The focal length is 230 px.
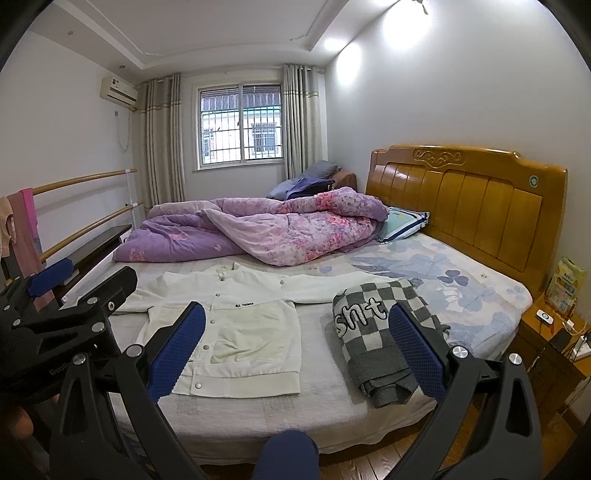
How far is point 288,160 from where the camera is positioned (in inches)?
136.30

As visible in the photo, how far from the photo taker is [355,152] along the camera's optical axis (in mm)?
2663

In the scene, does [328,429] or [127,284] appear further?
[328,429]

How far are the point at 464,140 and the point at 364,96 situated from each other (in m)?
1.567

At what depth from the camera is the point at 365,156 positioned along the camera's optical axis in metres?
2.427

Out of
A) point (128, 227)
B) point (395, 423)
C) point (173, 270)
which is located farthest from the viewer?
point (128, 227)

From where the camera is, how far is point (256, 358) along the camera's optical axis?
540 mm

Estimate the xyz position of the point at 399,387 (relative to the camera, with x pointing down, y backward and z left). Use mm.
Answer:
(330, -391, -241)

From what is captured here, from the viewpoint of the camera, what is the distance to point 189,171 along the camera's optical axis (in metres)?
3.208

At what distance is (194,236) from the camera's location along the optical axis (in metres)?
1.229

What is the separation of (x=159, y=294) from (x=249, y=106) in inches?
135.26

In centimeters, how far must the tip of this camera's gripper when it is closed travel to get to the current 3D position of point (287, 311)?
62.8

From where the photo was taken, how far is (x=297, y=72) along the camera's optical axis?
301.9 cm

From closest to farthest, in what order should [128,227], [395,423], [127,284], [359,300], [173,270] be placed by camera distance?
[127,284] < [395,423] < [359,300] < [173,270] < [128,227]

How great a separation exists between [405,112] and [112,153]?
11.408 feet

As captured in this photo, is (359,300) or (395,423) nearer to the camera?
(395,423)

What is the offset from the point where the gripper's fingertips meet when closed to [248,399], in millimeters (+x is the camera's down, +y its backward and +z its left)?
(332, -300, 102)

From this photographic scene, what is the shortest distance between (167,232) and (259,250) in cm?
65.0

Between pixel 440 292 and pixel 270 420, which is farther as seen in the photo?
pixel 440 292

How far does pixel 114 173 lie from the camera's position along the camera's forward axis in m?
2.033

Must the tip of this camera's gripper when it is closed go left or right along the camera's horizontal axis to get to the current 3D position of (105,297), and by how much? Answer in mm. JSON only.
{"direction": "left", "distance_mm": 114}

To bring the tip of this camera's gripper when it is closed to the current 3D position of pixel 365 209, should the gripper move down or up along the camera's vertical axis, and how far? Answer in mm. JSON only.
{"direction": "up", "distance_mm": 216}

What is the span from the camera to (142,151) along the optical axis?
2788mm

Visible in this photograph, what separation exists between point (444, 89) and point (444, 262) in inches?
48.05

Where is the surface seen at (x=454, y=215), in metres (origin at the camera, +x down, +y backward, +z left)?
(-0.151, -1.094, -0.964)

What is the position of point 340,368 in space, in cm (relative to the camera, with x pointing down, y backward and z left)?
(32.6, -50.6, -12.4)

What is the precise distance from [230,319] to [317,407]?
1.304 feet
